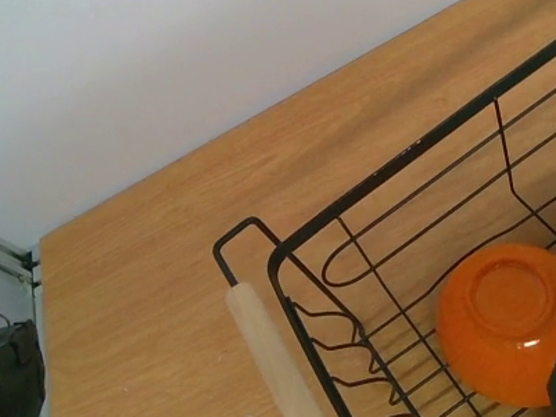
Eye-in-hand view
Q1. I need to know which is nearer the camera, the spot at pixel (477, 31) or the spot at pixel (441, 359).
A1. The spot at pixel (441, 359)

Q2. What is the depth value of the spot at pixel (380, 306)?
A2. 18.5 inches

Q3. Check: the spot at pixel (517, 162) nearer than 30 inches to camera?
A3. Yes

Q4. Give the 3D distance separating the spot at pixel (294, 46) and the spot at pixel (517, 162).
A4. 10.3 inches

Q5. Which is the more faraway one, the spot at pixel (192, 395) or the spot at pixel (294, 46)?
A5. The spot at pixel (294, 46)

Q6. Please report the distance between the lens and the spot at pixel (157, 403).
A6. 20.3 inches

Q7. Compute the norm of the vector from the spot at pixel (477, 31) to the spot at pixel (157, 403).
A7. 19.5 inches

